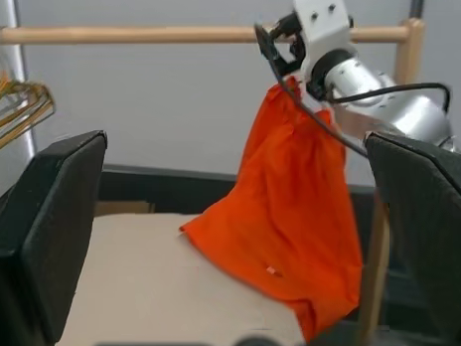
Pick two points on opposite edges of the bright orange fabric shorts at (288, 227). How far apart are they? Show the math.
True size ≈ 22.1 cm
Endpoints: (245, 281), (345, 158)
Size in pixels = sqrt((345 - 245)^2 + (281 - 158)^2) = 159 px
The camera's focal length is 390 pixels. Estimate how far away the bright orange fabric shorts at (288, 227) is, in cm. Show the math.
Depth = focal length * true size / size in pixels = 390 * 22.1 / 159 = 54.2 cm
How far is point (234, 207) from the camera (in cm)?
63.2
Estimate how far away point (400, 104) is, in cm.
35.7
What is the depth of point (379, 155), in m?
0.102
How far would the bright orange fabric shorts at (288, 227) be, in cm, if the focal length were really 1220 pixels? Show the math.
Depth = focal length * true size / size in pixels = 1220 * 22.1 / 159 = 169.6 cm
